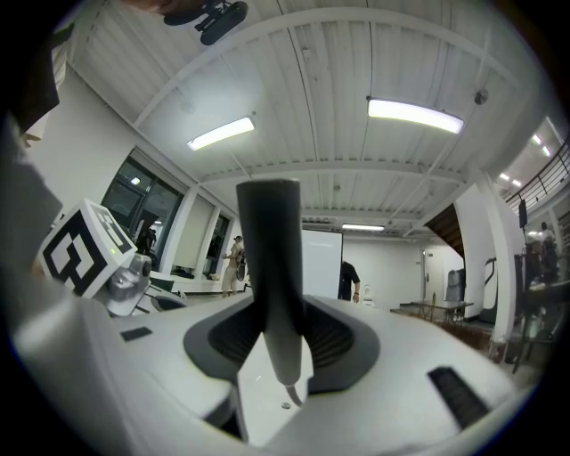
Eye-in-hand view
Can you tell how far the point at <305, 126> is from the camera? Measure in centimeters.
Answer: 161.9 centimeters
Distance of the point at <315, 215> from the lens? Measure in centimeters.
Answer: 379.3 centimeters
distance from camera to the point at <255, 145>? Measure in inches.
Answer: 81.9 inches
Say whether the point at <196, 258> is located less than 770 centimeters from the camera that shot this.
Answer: Yes
